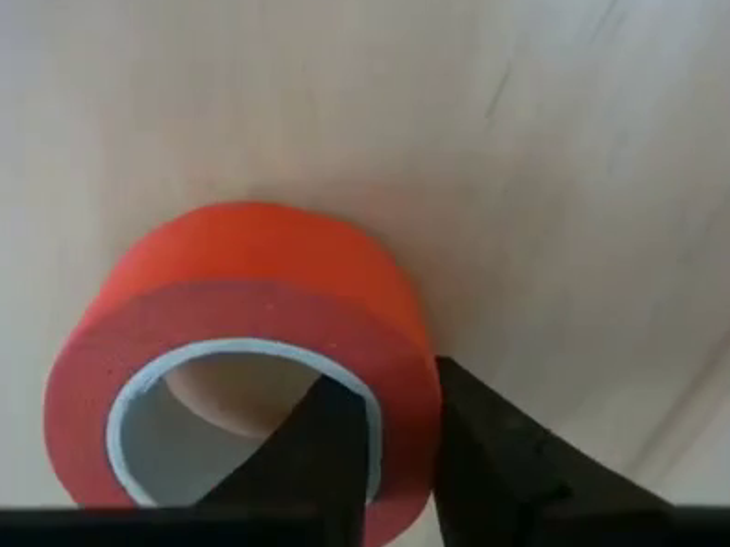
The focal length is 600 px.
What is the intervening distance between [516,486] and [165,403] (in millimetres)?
66

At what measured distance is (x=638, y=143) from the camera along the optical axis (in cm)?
8.8

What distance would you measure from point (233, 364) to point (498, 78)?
2.52 inches

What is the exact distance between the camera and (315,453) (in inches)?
2.71

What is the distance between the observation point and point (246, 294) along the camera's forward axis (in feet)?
0.248

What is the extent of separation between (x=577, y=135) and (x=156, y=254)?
0.207 feet

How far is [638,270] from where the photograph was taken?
3.78 inches

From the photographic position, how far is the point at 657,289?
0.097 m

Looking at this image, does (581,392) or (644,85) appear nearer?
(644,85)

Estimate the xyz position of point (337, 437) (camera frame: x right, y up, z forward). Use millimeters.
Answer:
(-4, -20, 74)

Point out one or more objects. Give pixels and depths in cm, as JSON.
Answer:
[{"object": "red-orange tape roll", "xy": [239, 370], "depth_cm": 10.6}]

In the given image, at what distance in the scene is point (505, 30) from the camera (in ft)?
0.269

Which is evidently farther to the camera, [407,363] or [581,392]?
[581,392]

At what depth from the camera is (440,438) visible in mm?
88

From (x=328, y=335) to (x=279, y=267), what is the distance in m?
0.011

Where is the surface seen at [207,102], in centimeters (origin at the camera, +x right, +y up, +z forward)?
(-2.3, 2.5, 8.8)

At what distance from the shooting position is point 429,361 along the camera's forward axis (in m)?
0.084
